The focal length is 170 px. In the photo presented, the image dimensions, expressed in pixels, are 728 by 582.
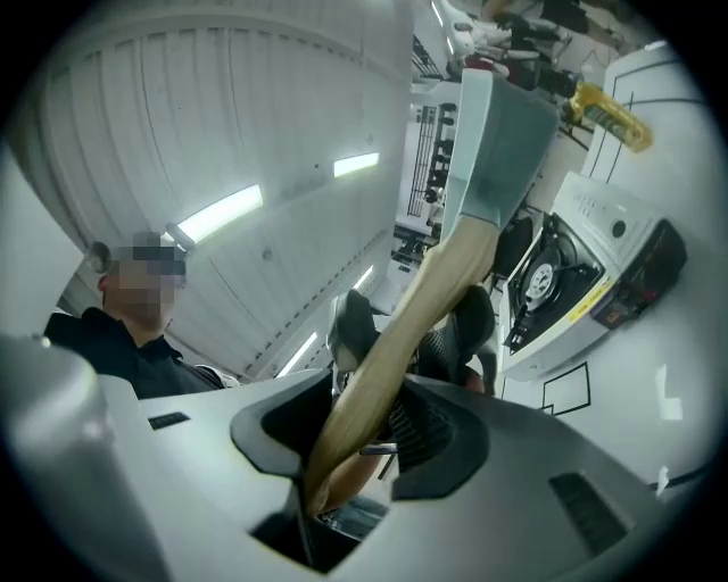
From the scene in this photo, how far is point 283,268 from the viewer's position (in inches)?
89.42

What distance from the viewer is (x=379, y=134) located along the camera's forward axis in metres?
2.604

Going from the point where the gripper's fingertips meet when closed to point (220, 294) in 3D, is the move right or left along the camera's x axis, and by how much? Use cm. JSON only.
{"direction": "left", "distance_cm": 156.3}

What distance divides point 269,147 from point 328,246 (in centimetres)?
180.3

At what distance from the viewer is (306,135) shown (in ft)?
5.178

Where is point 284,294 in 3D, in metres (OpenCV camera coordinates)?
(-1.218, 0.101, 2.486)

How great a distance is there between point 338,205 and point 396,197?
2.376 m

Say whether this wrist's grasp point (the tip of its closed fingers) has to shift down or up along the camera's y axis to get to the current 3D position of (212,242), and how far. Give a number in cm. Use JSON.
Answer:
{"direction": "up", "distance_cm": 44.0}

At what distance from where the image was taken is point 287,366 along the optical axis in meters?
2.699

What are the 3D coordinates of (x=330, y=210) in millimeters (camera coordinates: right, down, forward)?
(-548, -1248, 2592)

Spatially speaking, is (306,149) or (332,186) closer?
(306,149)

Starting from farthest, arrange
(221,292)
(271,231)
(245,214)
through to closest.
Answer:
(271,231) → (221,292) → (245,214)

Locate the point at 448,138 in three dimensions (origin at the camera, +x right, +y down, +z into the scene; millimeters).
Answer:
(1454, -2601, 2219)

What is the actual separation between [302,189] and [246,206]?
0.995 metres

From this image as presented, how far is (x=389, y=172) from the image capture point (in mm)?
3450

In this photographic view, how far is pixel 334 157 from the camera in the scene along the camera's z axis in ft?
6.924

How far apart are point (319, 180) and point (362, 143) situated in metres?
1.160

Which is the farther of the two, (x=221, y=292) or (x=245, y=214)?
(x=221, y=292)

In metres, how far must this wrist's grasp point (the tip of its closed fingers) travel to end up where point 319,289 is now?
3.272

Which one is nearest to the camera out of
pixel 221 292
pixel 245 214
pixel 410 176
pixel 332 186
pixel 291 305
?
pixel 245 214

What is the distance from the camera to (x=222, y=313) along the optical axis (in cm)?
163.1

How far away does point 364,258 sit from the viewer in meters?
4.037

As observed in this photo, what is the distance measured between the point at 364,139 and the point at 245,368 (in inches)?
166.03

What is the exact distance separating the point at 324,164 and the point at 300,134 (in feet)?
1.813

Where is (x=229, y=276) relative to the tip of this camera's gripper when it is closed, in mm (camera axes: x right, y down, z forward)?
(-1464, -179, 1475)

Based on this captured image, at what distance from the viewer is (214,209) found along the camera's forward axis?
92.8 cm

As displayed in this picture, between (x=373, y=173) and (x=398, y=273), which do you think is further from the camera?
(x=398, y=273)
